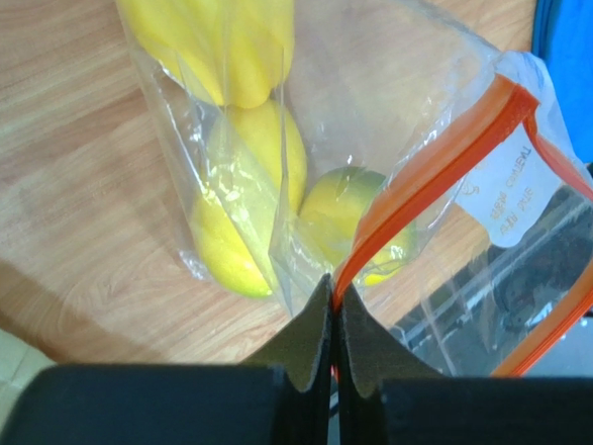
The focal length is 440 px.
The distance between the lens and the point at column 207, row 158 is 11 inches.
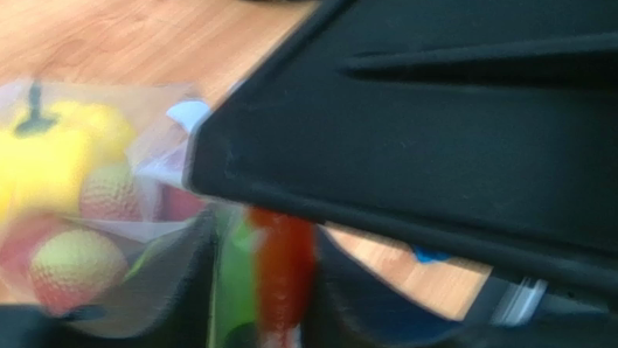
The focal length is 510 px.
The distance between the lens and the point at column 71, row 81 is 14 inches.
